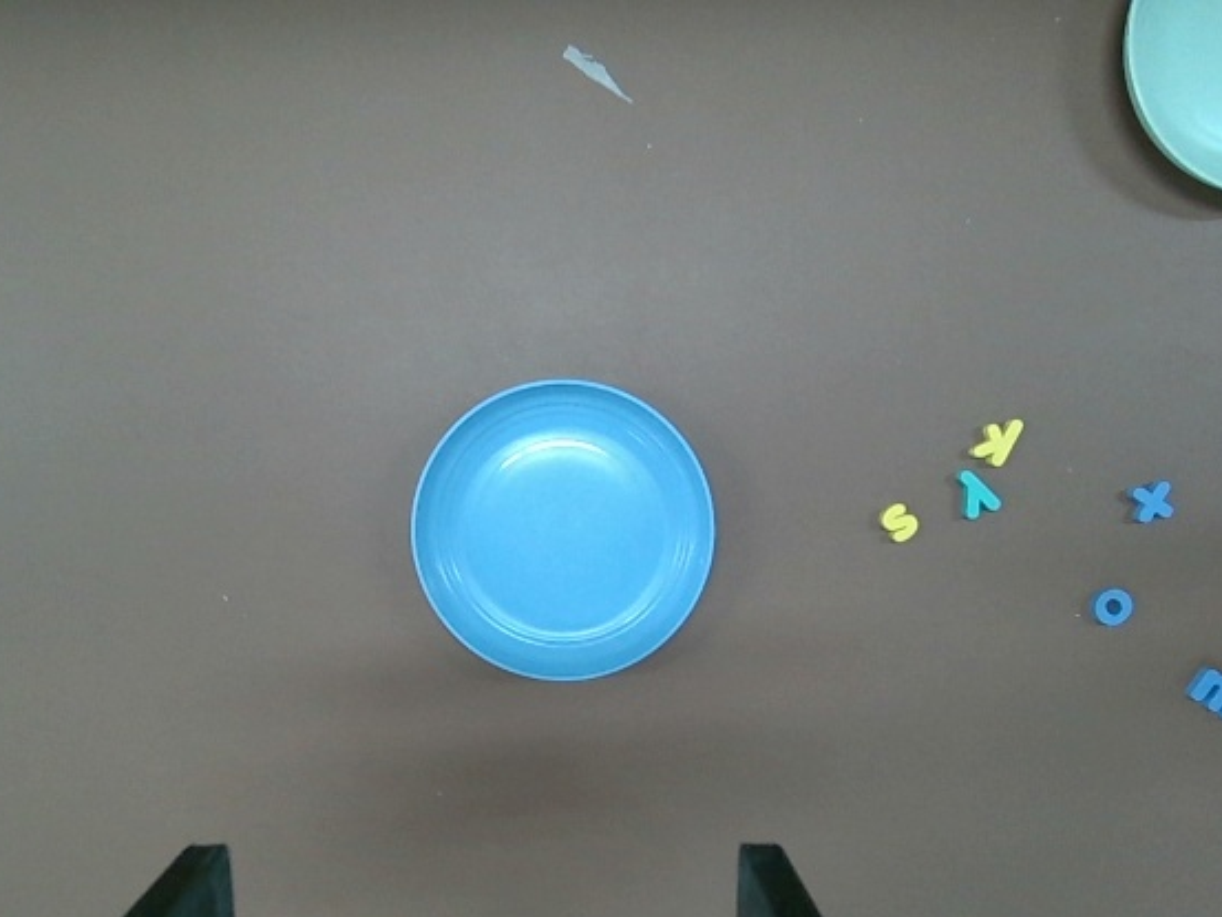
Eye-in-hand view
Would you mind estimating how wide the blue plate at pixel (562, 509) is? In cm, please. Answer: 19.5
